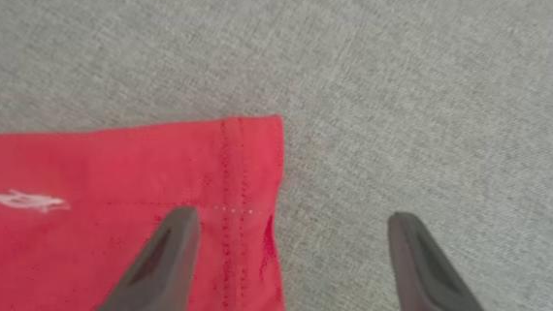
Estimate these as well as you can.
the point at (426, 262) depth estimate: 3.6 inches
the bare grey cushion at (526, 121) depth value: 6.6 inches
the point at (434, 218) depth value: 6.0 inches
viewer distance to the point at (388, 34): 6.5 inches
